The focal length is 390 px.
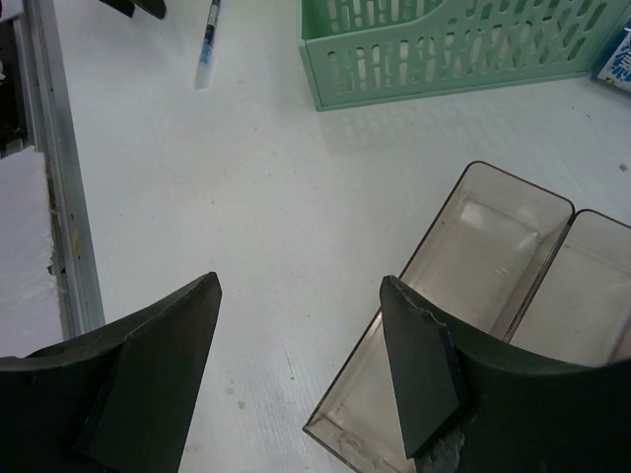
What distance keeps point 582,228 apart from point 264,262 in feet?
0.836

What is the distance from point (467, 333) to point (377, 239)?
0.253 meters

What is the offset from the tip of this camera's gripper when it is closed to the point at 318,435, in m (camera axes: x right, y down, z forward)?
(0.009, 0.130, 0.143)

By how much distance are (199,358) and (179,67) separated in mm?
421

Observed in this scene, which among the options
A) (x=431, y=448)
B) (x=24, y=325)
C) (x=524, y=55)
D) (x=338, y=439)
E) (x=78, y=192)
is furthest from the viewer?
(x=78, y=192)

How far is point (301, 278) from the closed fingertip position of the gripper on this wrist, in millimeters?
194

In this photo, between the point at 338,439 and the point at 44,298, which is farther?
the point at 44,298

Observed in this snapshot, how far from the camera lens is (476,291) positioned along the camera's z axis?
0.313 m

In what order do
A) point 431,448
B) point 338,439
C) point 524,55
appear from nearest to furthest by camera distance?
point 431,448 < point 338,439 < point 524,55

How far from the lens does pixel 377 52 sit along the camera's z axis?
1.107ft

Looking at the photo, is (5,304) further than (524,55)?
Yes

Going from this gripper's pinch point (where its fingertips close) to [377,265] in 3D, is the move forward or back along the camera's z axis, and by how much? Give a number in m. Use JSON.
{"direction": "forward", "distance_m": 0.185}

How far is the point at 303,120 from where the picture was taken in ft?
1.296

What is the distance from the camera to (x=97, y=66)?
475mm

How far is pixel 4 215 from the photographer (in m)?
0.425

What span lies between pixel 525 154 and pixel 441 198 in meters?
0.086

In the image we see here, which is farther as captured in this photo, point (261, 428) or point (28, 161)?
point (28, 161)

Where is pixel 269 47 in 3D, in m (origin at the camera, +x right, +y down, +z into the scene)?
(-0.052, -0.220, 0.434)

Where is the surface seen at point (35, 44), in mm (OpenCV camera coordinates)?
(-385, -272, 526)

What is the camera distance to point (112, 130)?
1.434 feet

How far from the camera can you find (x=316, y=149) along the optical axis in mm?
382

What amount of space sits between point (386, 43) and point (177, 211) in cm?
24.8

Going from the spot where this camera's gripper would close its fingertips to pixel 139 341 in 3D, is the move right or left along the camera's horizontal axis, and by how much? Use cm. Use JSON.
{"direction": "left", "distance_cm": 3.2}

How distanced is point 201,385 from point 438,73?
0.348 m

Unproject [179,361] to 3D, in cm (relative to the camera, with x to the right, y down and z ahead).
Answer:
(-3.9, 3.4, 11.0)

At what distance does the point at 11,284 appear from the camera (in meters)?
0.393

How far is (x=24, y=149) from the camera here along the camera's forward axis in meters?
0.455
